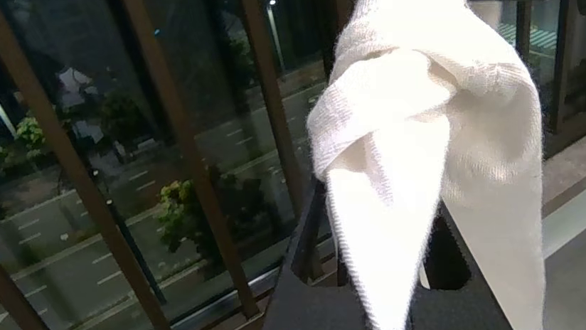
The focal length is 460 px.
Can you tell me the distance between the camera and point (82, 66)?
1.761 ft

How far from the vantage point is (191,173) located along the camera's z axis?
0.633 metres

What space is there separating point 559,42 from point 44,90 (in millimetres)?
928

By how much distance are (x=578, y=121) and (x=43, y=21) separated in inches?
40.38

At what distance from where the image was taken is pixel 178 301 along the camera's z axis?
2.373 ft

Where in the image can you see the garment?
[424, 120]

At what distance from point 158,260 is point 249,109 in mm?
254

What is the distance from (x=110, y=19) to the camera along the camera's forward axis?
531 millimetres

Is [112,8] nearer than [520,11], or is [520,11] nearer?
[112,8]

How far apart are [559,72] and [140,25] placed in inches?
33.02

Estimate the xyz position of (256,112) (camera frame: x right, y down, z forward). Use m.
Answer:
(-0.052, -0.076, 0.668)

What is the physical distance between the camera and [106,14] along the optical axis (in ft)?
1.729

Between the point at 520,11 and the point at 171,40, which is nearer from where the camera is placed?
the point at 171,40

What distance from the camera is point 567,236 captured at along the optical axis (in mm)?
1010

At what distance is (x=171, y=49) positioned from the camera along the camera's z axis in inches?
22.81

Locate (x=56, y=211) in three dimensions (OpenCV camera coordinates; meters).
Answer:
(-0.286, 0.057, 0.581)

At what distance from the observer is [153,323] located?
2.228ft
